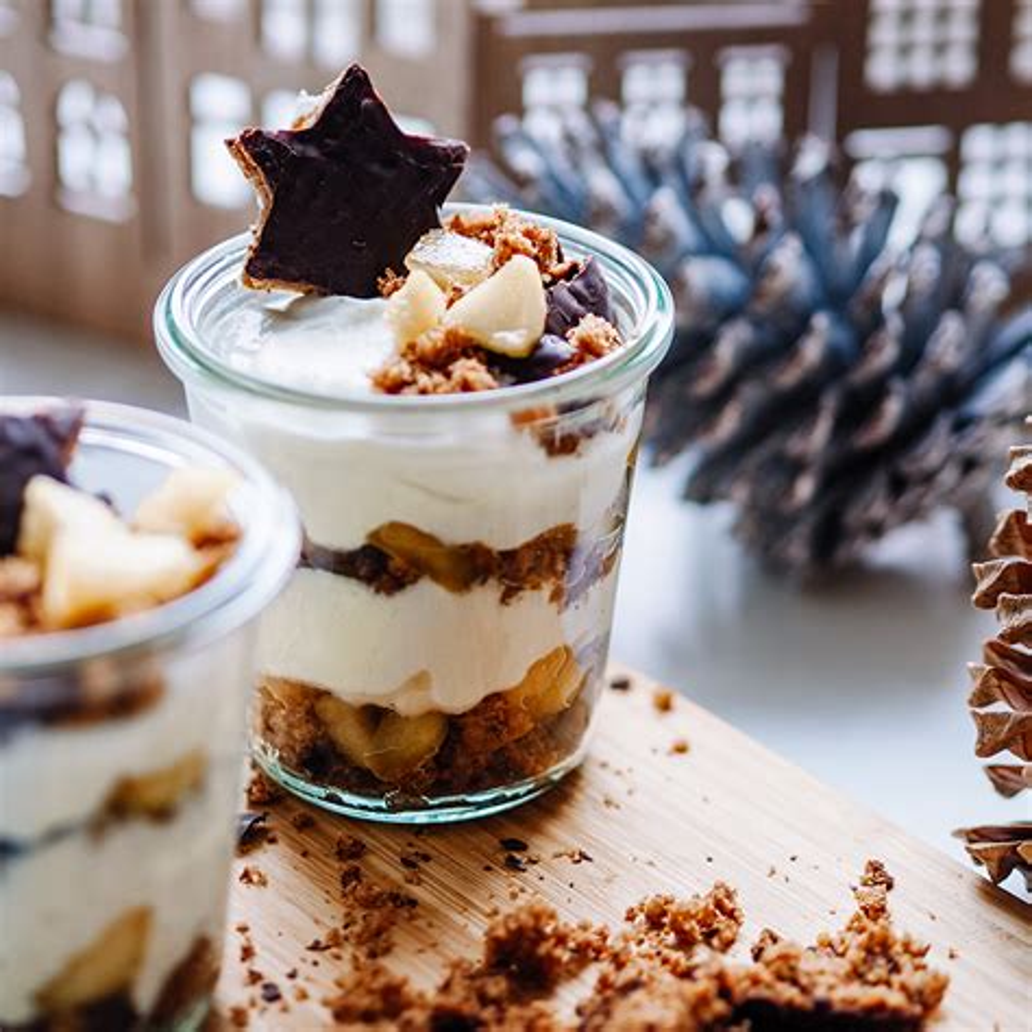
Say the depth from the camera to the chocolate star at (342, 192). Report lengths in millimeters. I'd estimate 458 mm.
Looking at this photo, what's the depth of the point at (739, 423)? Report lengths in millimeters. That's 575 mm.
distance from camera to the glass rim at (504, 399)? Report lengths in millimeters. 423 mm, roughly.
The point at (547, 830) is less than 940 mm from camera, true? Yep.
